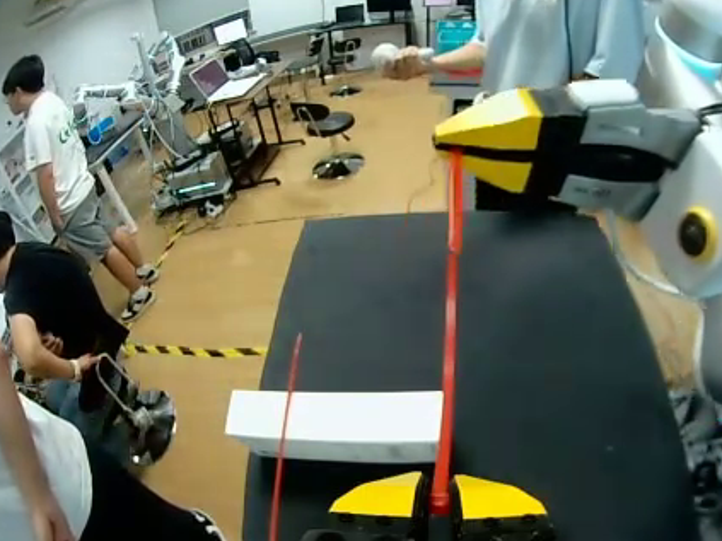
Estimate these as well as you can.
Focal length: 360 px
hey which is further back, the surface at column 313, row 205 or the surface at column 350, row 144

the surface at column 350, row 144

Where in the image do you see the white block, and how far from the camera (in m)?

column 335, row 420, 0.40 m

